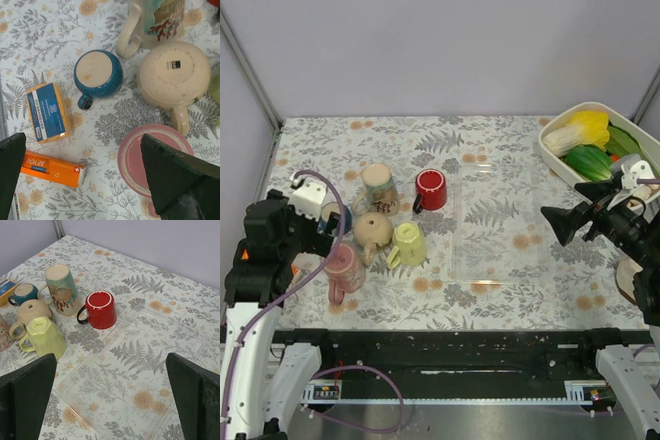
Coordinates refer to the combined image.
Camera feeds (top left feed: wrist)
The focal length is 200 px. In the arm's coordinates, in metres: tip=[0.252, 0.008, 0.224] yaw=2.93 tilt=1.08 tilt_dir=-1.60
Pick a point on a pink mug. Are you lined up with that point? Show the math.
Pink mug: pixel (132, 158)
Going straight down, the gripper lands at: (122, 142)
Gap right in the picture ≈ 0.028 m
Gap up in the picture ≈ -0.021 m
Picture right, in the arm's axes = (cos(yaw), sin(yaw)) = (cos(2.93), sin(2.93)) = (-0.978, 0.210)
Picture up, in the arm's axes = (-sin(yaw), cos(yaw)) = (-0.210, -0.978)
Move = gap right * picture right + gap up * picture up = 0.028 * (-0.978, 0.210) + (-0.021) * (-0.210, -0.978) = (-0.023, 0.026) m
Goal = tip + move = (0.252, 0.008) + (-0.023, 0.026) = (0.229, 0.034) m
Distance to move = sqrt((-0.023)^2 + 0.026^2) = 0.035 m
Lined up (within 0.02 m)? 0.035 >= 0.02, so no
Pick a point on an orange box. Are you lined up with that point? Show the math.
Orange box: pixel (52, 168)
Going straight down, the gripper lands at: (122, 142)
Gap right in the picture ≈ -0.121 m
Gap up in the picture ≈ -0.046 m
Picture right, in the arm's axes = (cos(yaw), sin(yaw)) = (cos(2.93), sin(2.93)) = (-0.978, 0.210)
Picture up, in the arm's axes = (-sin(yaw), cos(yaw)) = (-0.210, -0.978)
Move = gap right * picture right + gap up * picture up = -0.121 * (-0.978, 0.210) + (-0.046) * (-0.210, -0.978) = (0.128, 0.020) m
Goal = tip + move = (0.252, 0.008) + (0.128, 0.020) = (0.380, 0.028) m
Distance to move = sqrt(0.128^2 + 0.020^2) = 0.130 m
Lined up (within 0.02 m)? 0.130 >= 0.02, so no
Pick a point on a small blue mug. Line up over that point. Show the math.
Small blue mug: pixel (98, 73)
Going straight down, the gripper lands at: (122, 142)
Gap right in the picture ≈ -0.026 m
Gap up in the picture ≈ 0.109 m
Picture right, in the arm's axes = (cos(yaw), sin(yaw)) = (cos(2.93), sin(2.93)) = (-0.978, 0.210)
Picture up, in the arm's axes = (-sin(yaw), cos(yaw)) = (-0.210, -0.978)
Move = gap right * picture right + gap up * picture up = -0.026 * (-0.978, 0.210) + 0.109 * (-0.210, -0.978) = (0.003, -0.112) m
Goal = tip + move = (0.252, 0.008) + (0.003, -0.112) = (0.255, -0.104) m
Distance to move = sqrt(0.003^2 + (-0.112)^2) = 0.112 m
Lined up before moving (within 0.02 m)? 0.112 >= 0.02, so no
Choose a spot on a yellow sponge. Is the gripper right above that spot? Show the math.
Yellow sponge: pixel (45, 110)
Going straight down, the gripper lands at: (122, 142)
Gap right in the picture ≈ -0.138 m
Gap up in the picture ≈ 0.061 m
Picture right, in the arm's axes = (cos(yaw), sin(yaw)) = (cos(2.93), sin(2.93)) = (-0.978, 0.210)
Picture up, in the arm's axes = (-sin(yaw), cos(yaw)) = (-0.210, -0.978)
Move = gap right * picture right + gap up * picture up = -0.138 * (-0.978, 0.210) + 0.061 * (-0.210, -0.978) = (0.122, -0.089) m
Goal = tip + move = (0.252, 0.008) + (0.122, -0.089) = (0.374, -0.081) m
Distance to move = sqrt(0.122^2 + (-0.089)^2) = 0.151 m
Lined up (within 0.02 m)? 0.151 >= 0.02, so no
